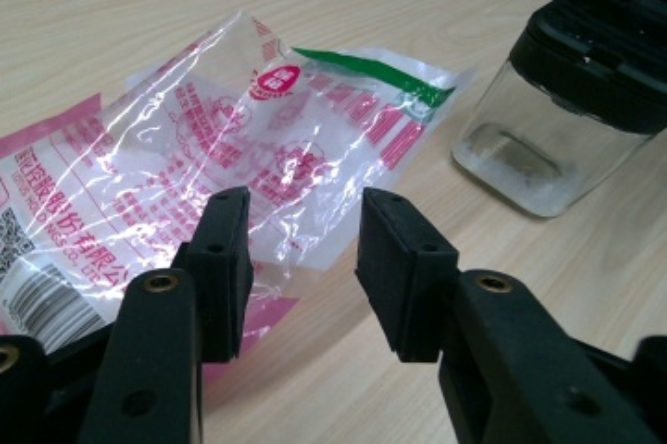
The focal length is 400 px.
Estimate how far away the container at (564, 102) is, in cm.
16.9
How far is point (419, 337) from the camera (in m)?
0.086
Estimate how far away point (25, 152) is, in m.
0.155
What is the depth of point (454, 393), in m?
0.073
